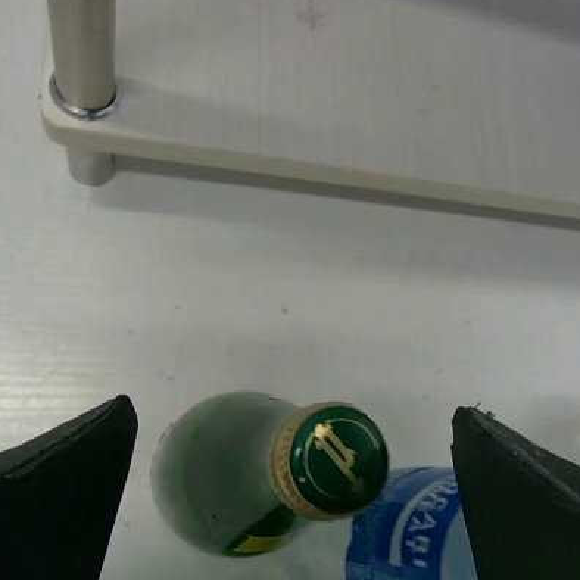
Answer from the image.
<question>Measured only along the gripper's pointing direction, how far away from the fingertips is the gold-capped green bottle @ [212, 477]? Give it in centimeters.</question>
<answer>0.6 cm</answer>
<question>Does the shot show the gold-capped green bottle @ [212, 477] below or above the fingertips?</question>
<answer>below</answer>
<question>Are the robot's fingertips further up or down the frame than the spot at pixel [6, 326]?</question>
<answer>down</answer>
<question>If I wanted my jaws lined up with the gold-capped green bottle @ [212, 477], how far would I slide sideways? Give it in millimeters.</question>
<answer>left 27 mm</answer>
